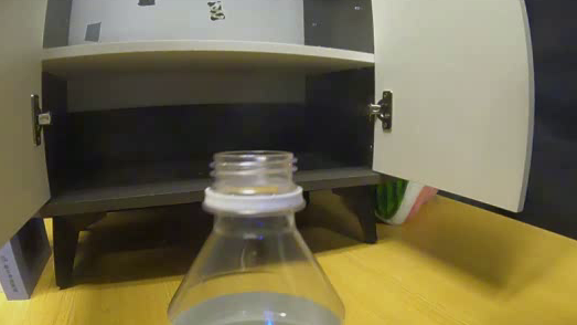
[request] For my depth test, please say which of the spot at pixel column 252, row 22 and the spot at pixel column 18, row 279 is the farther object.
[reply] the spot at pixel column 252, row 22
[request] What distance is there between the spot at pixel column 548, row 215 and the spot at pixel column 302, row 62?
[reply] 35.6 inches
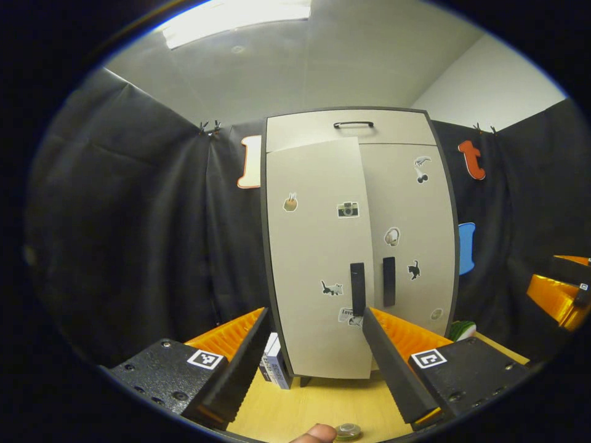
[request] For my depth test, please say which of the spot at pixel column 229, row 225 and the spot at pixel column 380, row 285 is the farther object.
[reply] the spot at pixel column 229, row 225
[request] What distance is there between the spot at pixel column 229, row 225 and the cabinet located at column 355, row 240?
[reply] 25.4 inches
